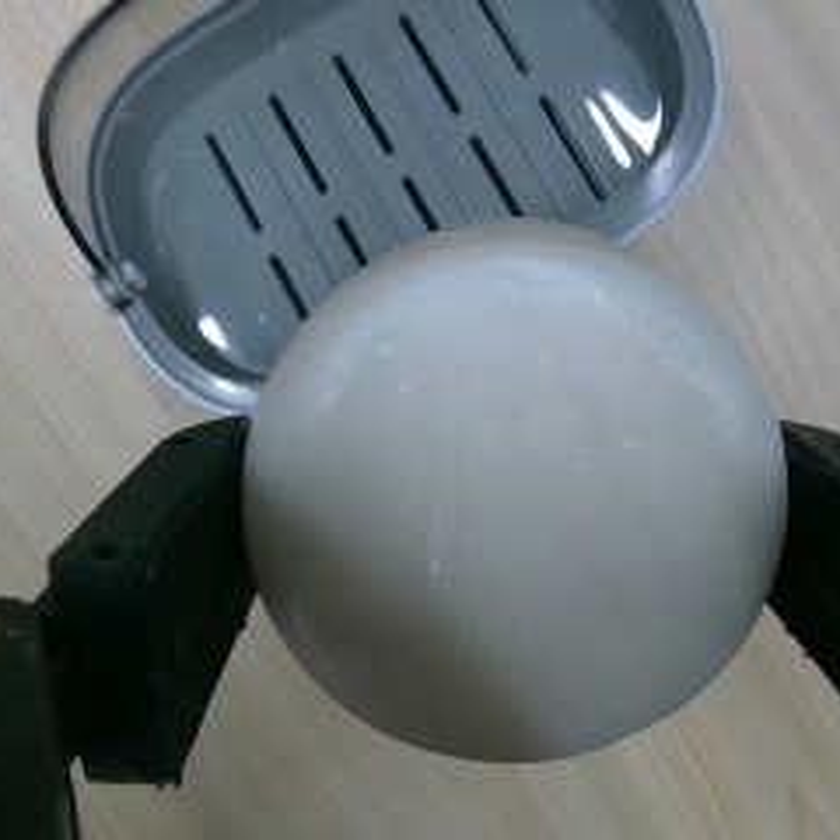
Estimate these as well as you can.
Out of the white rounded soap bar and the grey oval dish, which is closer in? The white rounded soap bar is closer to the camera.
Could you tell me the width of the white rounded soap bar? 6 centimetres, roughly.
